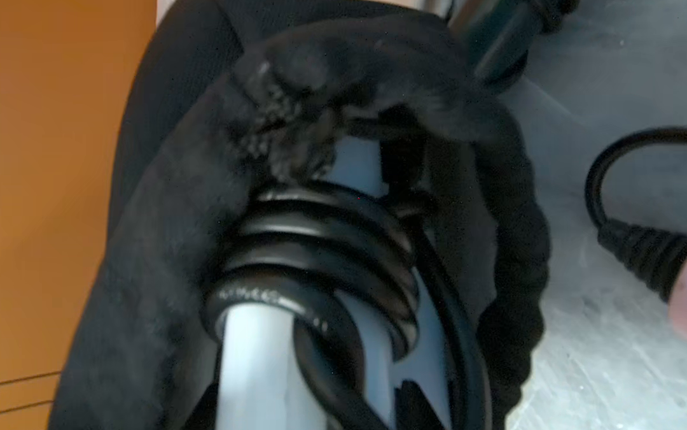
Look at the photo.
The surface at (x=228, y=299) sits 7.5 cm from the camera.
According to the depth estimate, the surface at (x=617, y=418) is 17.8 cm from the camera.
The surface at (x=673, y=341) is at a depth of 16.3 cm.
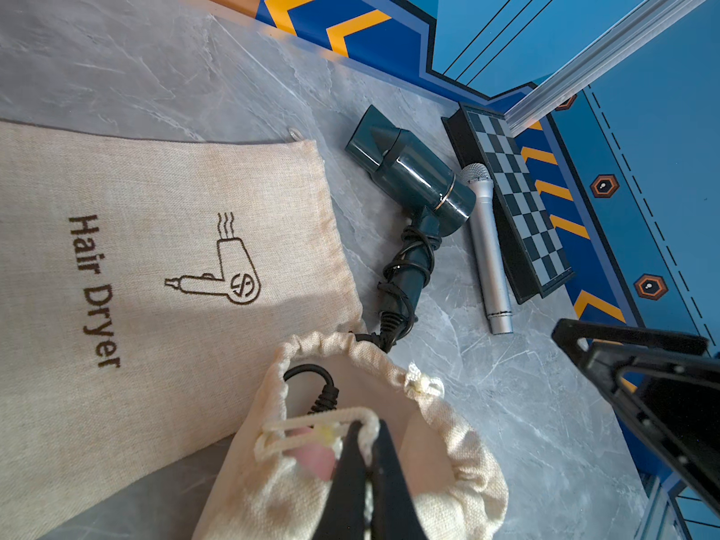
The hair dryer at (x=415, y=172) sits 32.5 cm from the camera.
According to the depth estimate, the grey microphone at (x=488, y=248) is 41.2 cm from the camera.
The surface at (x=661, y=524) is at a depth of 50.7 cm.
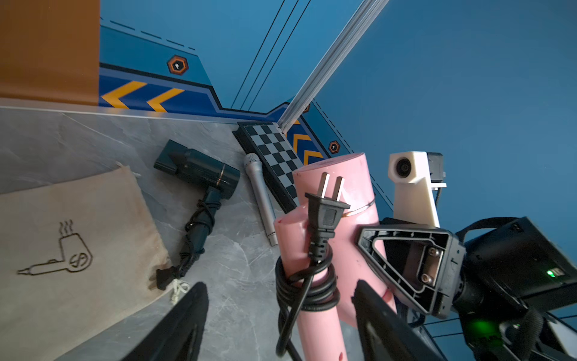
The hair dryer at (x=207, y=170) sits 40.5 cm from the camera.
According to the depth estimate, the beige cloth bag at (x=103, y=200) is 31.5 cm from the camera.
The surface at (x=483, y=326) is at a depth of 21.9 cm.
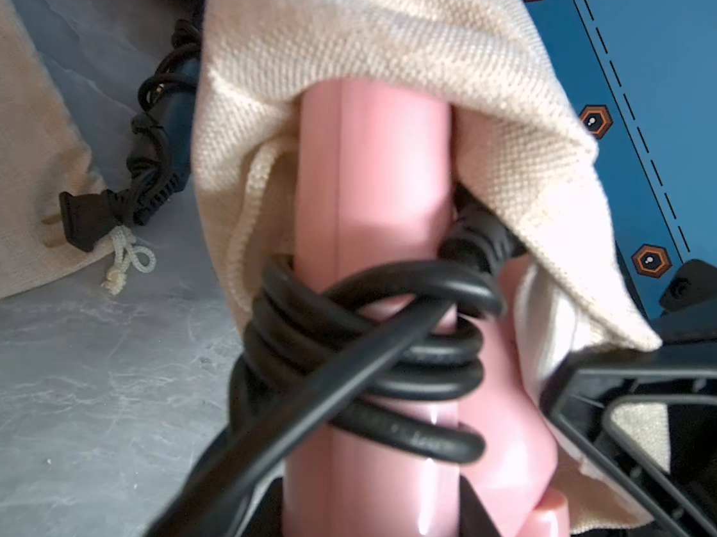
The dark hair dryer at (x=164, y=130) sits 23.8 cm from the camera.
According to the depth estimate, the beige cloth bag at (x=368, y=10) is 7.1 cm from the camera.
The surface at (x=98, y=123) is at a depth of 25.9 cm.
